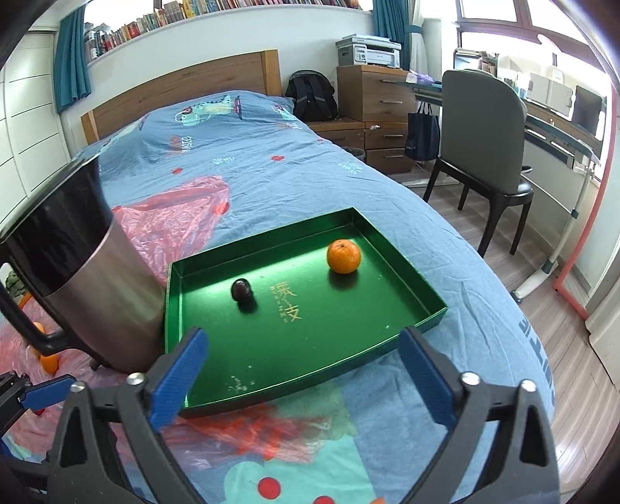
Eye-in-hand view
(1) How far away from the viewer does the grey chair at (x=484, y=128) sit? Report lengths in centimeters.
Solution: 59.1cm or so.
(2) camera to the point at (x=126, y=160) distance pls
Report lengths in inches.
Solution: Somewhere near 33.5in.
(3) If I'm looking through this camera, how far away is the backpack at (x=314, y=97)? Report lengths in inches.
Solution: About 53.2in.
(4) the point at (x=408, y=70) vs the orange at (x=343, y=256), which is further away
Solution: Probably the point at (x=408, y=70).
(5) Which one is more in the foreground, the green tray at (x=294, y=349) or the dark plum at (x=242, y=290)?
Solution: Should be the green tray.
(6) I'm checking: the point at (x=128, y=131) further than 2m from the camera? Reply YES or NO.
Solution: NO
